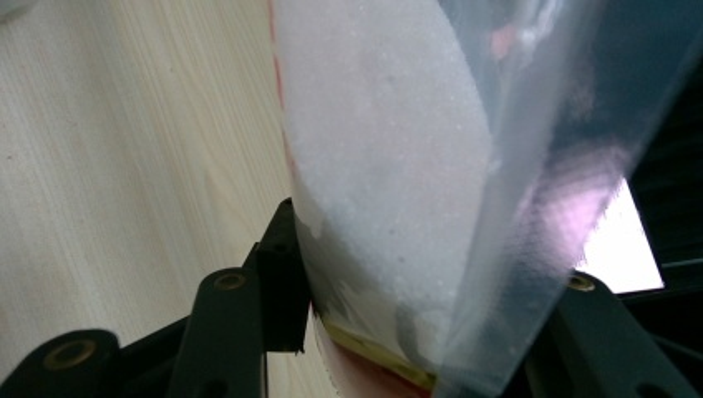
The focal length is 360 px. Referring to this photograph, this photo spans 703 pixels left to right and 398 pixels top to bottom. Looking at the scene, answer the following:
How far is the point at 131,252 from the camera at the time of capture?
0.666ft

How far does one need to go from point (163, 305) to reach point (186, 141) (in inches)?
4.58

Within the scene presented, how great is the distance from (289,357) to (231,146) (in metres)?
0.179

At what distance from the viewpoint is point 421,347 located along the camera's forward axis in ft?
0.227

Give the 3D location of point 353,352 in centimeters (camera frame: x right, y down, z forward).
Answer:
(0.1, 3.3, 7.7)

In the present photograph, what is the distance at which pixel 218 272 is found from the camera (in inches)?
2.85

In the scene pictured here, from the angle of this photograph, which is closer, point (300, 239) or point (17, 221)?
point (300, 239)

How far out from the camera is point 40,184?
0.174 m

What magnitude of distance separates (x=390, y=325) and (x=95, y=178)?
7.80 inches

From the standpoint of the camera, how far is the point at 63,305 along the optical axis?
0.551ft

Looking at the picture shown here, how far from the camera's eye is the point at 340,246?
0.071 meters

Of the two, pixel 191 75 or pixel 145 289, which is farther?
pixel 191 75

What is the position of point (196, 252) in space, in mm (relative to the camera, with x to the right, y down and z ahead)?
(-103, 36, 241)

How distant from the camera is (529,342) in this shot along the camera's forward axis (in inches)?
2.60

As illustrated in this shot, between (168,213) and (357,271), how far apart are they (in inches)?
7.83

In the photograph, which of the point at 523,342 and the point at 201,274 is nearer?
the point at 523,342

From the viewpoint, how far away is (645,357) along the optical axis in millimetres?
53

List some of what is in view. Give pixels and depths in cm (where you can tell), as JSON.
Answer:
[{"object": "desk", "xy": [125, 166], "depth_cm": 21.5}, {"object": "bag", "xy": [390, 166]}]
